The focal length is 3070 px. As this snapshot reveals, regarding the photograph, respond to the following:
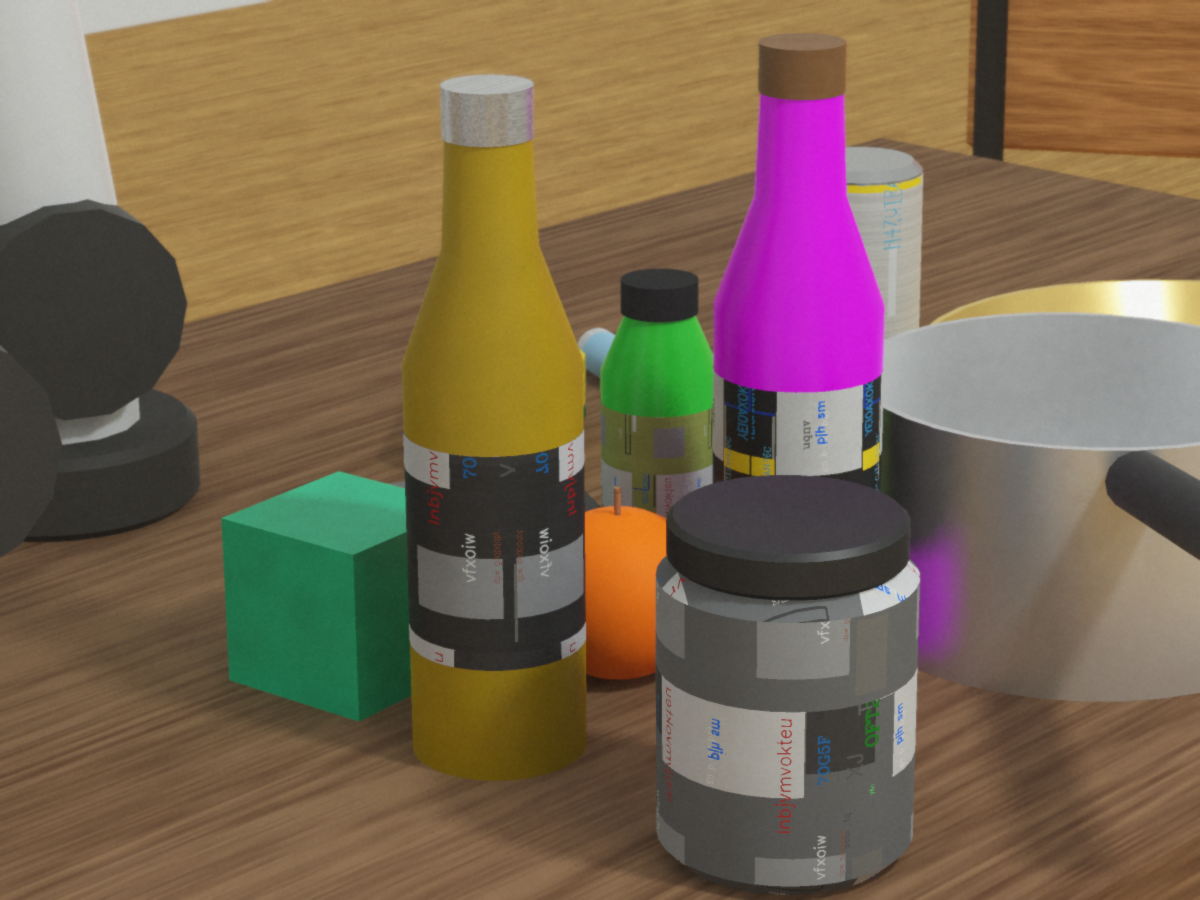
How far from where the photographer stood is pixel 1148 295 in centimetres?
144.3

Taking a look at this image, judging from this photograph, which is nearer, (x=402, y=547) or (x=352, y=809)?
(x=352, y=809)

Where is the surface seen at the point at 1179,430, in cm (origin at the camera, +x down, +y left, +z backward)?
(-0.8, -22.8, -121.2)

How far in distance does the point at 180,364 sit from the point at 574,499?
1.668 ft

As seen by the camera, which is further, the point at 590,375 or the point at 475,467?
the point at 590,375

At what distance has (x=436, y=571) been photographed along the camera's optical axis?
1.015m

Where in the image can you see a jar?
[786, 683]

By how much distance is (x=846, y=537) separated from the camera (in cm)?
92.7

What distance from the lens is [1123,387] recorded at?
1.219m

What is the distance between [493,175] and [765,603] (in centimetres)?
16.9

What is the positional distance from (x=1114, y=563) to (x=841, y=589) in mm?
188

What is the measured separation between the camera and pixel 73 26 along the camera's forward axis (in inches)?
48.21

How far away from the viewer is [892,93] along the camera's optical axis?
228.56 inches

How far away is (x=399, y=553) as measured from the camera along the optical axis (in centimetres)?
108.0

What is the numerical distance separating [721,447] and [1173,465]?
157mm

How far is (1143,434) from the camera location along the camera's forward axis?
1221 millimetres

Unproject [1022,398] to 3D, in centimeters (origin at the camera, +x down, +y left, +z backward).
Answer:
(-2.1, -16.8, -122.5)
